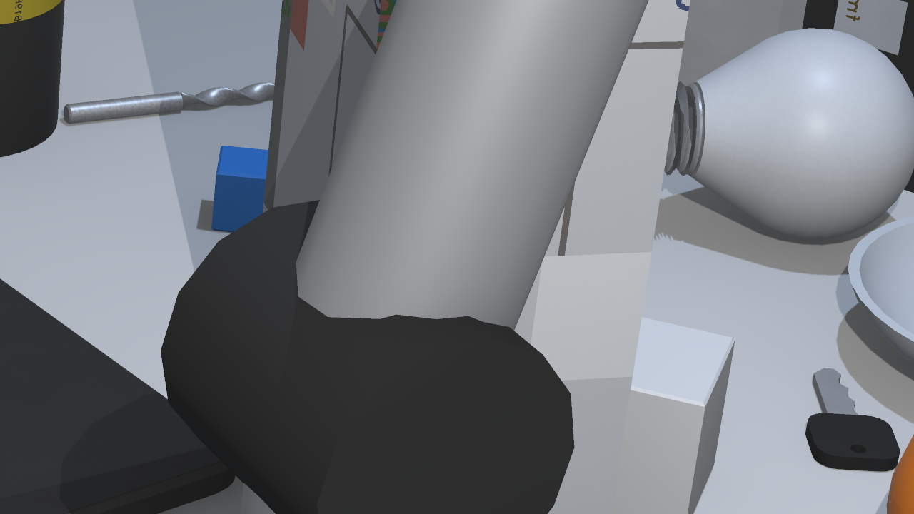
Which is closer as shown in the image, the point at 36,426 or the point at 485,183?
the point at 485,183

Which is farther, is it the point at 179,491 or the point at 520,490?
the point at 179,491

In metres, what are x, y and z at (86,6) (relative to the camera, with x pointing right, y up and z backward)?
(-0.113, 0.077, -0.990)

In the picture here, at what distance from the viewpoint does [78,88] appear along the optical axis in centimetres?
93.5

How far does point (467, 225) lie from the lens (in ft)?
1.866

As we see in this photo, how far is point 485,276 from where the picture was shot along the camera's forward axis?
1.884ft

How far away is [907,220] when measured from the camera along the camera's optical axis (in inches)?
34.13

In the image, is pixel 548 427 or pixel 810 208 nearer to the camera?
pixel 548 427

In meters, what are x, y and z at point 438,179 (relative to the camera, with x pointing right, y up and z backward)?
(-0.003, 0.014, -0.566)

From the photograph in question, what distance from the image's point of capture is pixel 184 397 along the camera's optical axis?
1.983ft

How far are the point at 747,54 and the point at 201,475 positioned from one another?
0.744 feet

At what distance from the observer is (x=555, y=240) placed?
67.0cm

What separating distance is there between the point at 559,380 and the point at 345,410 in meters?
0.043

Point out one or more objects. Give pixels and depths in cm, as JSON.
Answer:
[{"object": "key", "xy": [847, 430], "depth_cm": 79.6}, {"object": "bulb", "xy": [799, 133], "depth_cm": 86.3}]

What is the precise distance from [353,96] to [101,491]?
0.125m

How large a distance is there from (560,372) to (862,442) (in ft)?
0.435

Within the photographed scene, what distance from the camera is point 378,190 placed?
571 mm

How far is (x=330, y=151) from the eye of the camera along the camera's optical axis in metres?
0.670
